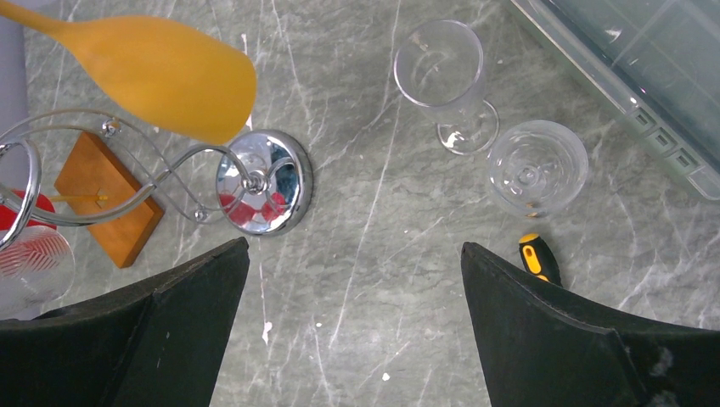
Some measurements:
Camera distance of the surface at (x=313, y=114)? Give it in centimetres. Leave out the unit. 48.6
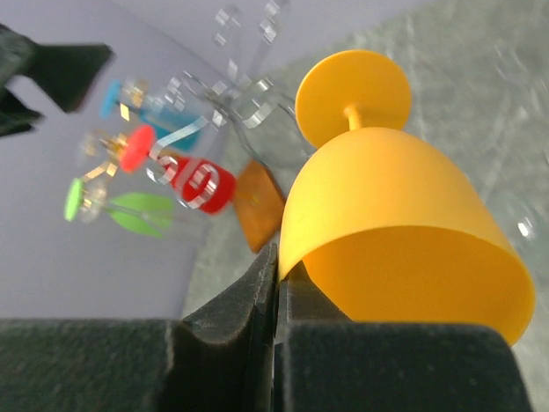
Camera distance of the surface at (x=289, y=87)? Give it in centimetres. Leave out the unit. 90.8
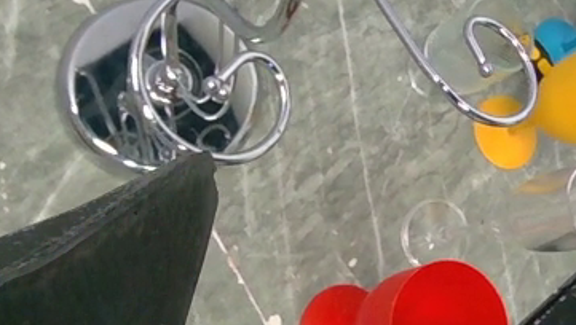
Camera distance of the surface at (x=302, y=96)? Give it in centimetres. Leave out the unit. 59.5
